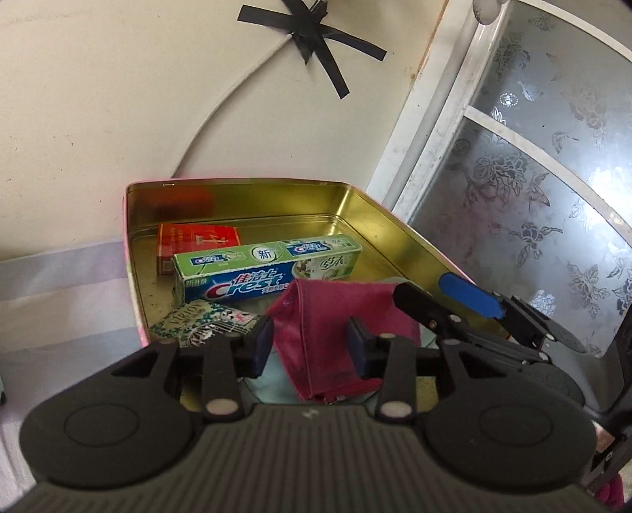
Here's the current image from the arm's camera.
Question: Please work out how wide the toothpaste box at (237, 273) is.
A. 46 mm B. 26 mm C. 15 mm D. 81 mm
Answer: A

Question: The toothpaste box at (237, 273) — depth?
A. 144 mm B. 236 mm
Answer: B

